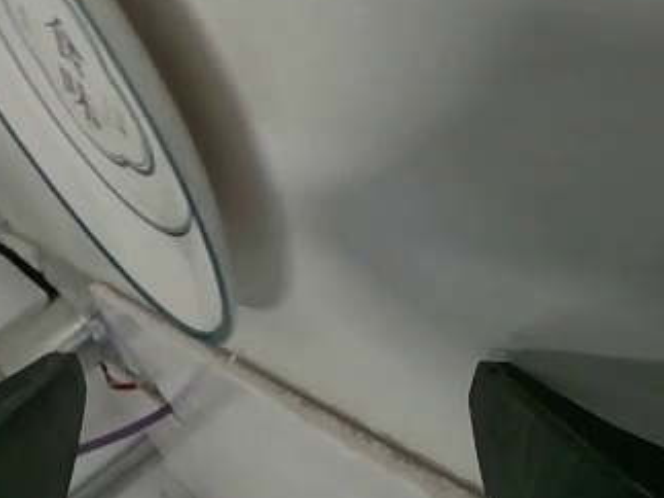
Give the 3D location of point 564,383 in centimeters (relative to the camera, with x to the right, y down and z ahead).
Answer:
(3.8, 2.2, 13.5)

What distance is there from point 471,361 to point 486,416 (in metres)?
0.019

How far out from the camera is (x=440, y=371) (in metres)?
0.172

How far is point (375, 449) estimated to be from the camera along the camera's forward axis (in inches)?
9.11

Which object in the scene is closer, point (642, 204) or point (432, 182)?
point (642, 204)

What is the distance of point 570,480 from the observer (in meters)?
0.100

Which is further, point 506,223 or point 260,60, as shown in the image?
point 260,60

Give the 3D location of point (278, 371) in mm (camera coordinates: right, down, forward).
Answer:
(-19, 43, 285)

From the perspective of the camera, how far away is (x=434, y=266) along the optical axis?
0.478 ft

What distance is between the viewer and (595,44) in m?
0.087

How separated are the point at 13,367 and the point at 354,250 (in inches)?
18.01

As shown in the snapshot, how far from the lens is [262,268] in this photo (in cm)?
22.3

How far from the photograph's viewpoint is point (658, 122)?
0.086 meters

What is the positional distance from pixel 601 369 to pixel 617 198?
0.116ft

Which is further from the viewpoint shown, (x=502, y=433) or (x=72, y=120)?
(x=72, y=120)

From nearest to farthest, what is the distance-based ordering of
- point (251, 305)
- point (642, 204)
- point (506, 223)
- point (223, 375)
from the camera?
point (642, 204)
point (506, 223)
point (251, 305)
point (223, 375)

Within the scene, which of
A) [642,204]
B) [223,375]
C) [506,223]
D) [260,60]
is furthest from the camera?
[223,375]

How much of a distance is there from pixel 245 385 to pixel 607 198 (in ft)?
0.745

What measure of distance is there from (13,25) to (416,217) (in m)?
0.182

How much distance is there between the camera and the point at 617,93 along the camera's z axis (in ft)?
0.289

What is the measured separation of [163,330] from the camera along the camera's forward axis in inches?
15.72

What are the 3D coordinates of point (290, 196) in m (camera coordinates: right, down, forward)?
(-0.009, -0.011, 0.177)
